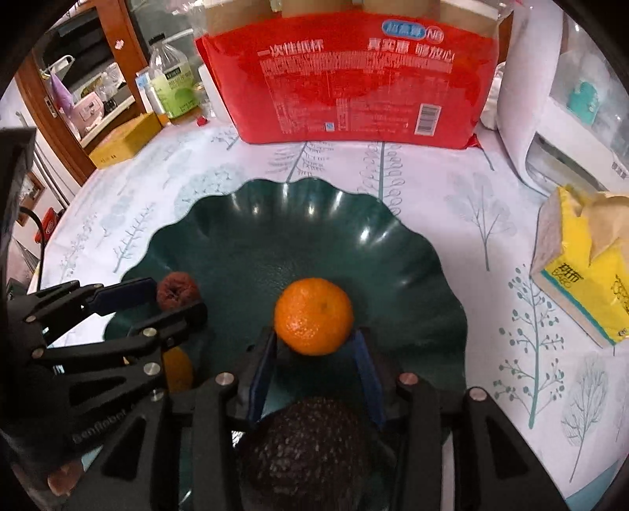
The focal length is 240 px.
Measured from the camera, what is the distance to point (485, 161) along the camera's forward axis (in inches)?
8.06

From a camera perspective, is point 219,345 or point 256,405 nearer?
point 256,405

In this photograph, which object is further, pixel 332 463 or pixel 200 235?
pixel 200 235

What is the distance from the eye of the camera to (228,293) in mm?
155

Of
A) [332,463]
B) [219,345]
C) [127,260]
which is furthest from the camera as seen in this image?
[127,260]

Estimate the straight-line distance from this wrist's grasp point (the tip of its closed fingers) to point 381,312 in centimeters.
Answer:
4.0

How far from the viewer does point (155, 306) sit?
149 mm

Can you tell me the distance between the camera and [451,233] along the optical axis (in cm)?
16.6

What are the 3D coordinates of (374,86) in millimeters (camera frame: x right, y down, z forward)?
(52, -163, 162)

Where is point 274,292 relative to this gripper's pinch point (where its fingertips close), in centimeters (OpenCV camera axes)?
(-2.7, -2.2, 2.2)

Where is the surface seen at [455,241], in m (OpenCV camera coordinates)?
(0.108, -0.022, 0.162)

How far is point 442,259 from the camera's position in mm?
157

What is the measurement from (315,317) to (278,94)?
201 mm

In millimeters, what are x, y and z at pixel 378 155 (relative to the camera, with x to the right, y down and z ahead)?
(63, -116, 217)

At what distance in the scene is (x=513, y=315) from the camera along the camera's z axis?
0.422ft

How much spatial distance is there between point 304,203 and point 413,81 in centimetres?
15.1

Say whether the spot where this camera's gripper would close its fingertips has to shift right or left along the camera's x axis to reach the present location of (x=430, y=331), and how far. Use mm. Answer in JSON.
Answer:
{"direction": "right", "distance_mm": 62}

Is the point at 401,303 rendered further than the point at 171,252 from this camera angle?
No

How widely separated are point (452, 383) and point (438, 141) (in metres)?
0.237

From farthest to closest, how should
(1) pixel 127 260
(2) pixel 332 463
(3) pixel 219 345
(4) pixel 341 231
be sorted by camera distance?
(1) pixel 127 260, (4) pixel 341 231, (3) pixel 219 345, (2) pixel 332 463

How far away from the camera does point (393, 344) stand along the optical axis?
12.6 cm

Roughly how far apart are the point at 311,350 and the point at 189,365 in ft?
0.250

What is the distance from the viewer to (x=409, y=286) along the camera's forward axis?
0.134 m

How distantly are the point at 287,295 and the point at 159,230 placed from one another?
0.428 ft

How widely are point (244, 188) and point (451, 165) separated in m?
0.204

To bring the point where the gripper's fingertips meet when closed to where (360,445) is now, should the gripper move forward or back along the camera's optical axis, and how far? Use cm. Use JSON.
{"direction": "back", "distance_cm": 5.3}

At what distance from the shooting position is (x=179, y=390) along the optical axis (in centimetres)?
10.6
